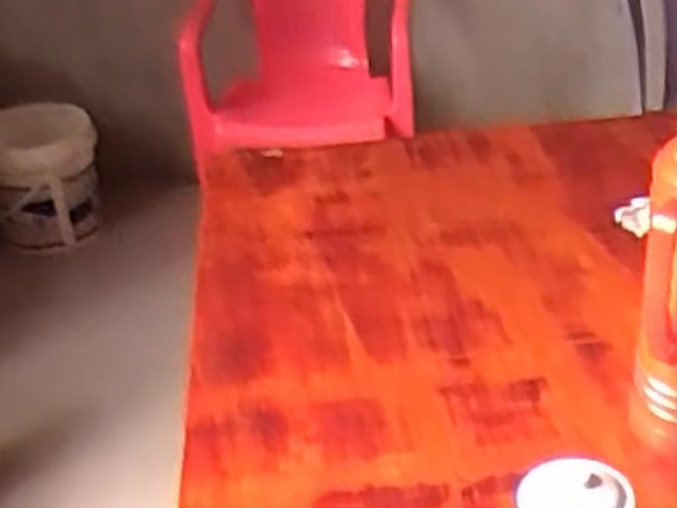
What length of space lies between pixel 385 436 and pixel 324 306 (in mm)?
291

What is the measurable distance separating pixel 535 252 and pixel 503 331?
0.657ft

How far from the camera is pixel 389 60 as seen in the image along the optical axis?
2.53 metres

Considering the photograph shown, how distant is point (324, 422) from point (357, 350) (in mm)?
152

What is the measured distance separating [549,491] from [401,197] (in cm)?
78.7

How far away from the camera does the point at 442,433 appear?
1130 millimetres

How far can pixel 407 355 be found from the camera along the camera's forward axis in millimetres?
1286

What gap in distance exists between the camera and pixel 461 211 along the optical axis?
1514mm

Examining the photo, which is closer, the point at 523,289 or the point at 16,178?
the point at 523,289

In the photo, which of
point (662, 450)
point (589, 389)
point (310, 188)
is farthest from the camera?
point (310, 188)

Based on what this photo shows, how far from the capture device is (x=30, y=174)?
2500 mm

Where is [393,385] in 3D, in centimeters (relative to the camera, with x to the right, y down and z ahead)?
(6.0, 14.6, 123.5)

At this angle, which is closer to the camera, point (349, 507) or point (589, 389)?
point (349, 507)

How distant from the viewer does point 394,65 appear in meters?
2.56

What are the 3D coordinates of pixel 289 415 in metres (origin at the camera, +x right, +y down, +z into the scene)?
(-0.052, 0.172, 1.199)

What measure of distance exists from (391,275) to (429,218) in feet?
0.51

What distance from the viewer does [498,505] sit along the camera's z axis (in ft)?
3.46

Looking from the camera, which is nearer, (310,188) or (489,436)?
(489,436)

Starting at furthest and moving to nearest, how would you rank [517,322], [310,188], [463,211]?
[310,188] → [463,211] → [517,322]

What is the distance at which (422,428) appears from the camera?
113.9 cm

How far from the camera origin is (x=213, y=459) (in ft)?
3.80

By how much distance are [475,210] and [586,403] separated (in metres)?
0.43

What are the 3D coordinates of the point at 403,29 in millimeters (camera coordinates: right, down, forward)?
(145, -500, 2482)
